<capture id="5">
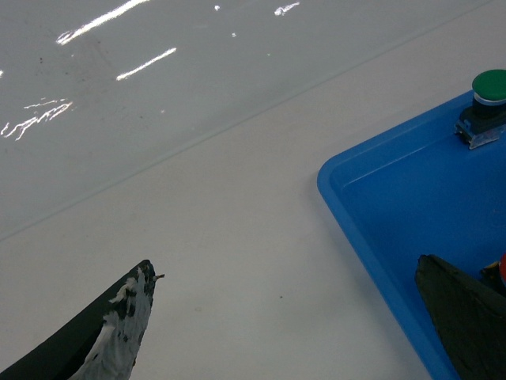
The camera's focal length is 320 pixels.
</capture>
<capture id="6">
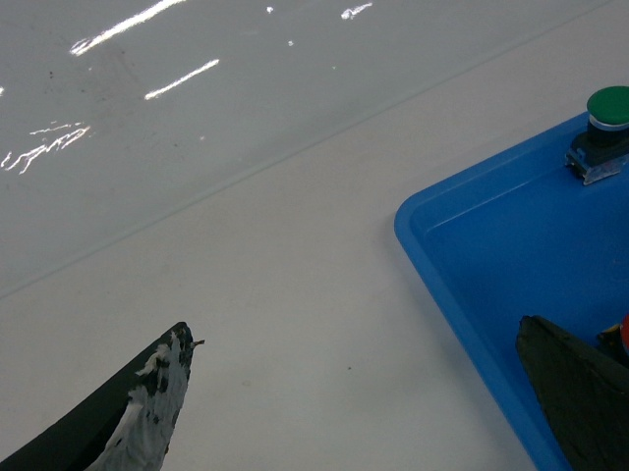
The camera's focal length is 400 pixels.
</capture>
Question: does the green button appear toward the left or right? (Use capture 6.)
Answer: right

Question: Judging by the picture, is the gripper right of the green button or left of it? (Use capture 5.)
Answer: left

